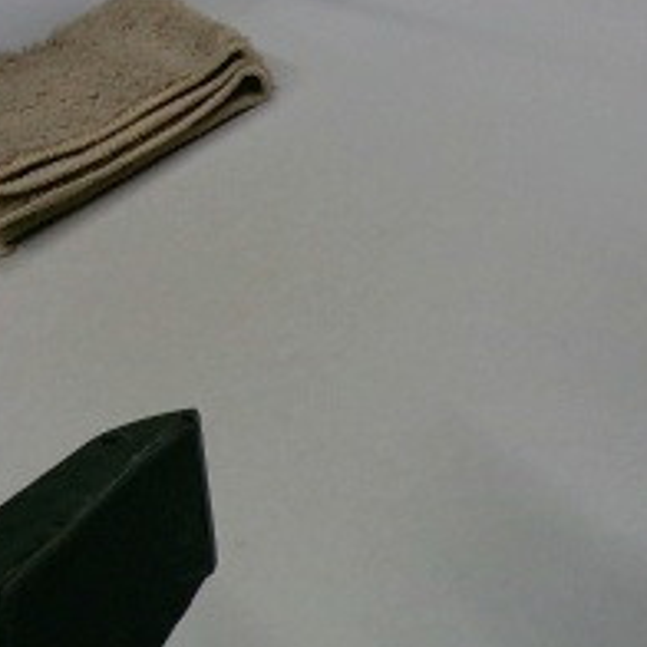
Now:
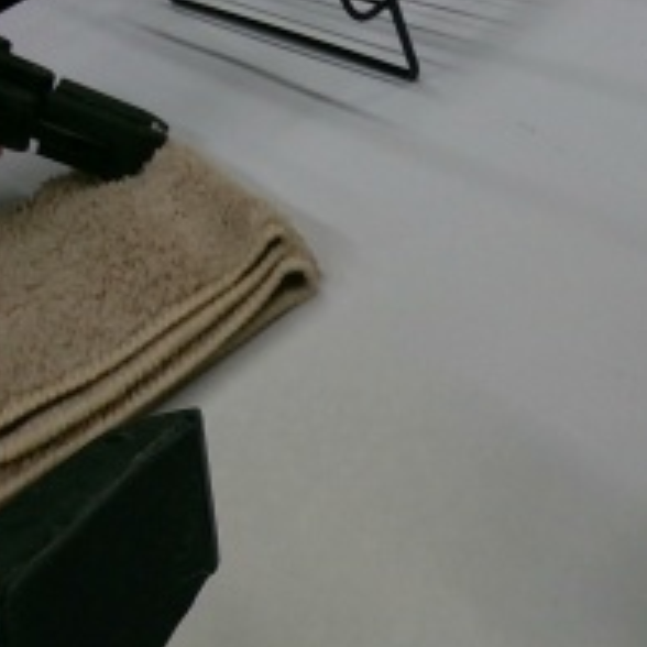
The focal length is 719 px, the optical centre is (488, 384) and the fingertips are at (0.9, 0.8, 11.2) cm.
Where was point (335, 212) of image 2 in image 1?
[288, 49]
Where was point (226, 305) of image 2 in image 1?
[194, 99]
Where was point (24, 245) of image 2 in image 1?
[36, 71]
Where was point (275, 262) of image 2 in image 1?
[236, 69]
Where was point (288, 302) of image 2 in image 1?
[248, 102]
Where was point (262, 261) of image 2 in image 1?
[225, 68]
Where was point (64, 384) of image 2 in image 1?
[61, 147]
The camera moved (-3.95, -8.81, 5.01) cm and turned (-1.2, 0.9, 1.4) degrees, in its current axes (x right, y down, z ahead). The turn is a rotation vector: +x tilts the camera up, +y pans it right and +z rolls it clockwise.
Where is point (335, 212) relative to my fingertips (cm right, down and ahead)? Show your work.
Same point in image 1: (288, 49)
Lens distortion: small
Without the rotation = (288, 49) rotated by (1.2, -0.9, -1.4) degrees = (265, 34)
Parallax in y = 34 - 212 = -178 px
Pixels from centre = 34 - 384 = -350 px
Depth = (focal length * move down - pixels from centre * move ahead) / parallax = (719 * (-8.81) - (-350) * 5.01) / (-178) = (-6334.39 - (-1753.5)) / (-178) = -4580.89 / (-178) = 25.7 cm
Right of the camera = (x - centre x) * depth / focal length = (335 - 488) * 25.7 / 719 = -5.5 cm
Down from the camera = (y - centre y) * depth / focal length = (212 - 384) * 25.7 / 719 = -6.1 cm
Offset = (right, down, depth) - fingertips = (-5.5, -6.1, 25.7) - (0.9, 0.8, 11.2) = (-6.4, -6.9, 14.5) cm
Between the fingers? no
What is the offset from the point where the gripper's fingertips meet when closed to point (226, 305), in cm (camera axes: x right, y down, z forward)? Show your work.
Same point in image 1: (194, 99)
Lens distortion: small
Without the rotation = (194, 99) rotated by (1.2, -0.9, -1.4) degrees = (171, 87)
Parallax in y = 87 - 305 = -218 px
Pixels from centre = 87 - 384 = -297 px
Depth = (focal length * move down - pixels from centre * move ahead) / parallax = (719 * (-8.81) - (-297) * 5.01) / (-218) = (-6334.39 - (-1487.97)) / (-218) = -4846.42 / (-218) = 22.2 cm
Right of the camera = (x - centre x) * depth / focal length = (226 - 488) * 22.2 / 719 = -8.1 cm
Down from the camera = (y - centre y) * depth / focal length = (305 - 384) * 22.2 / 719 = -2.4 cm
Offset = (right, down, depth) - fingertips = (-8.1, -2.4, 22.2) - (0.9, 0.8, 11.2) = (-9.0, -3.2, 11.0) cm
Between the fingers? no
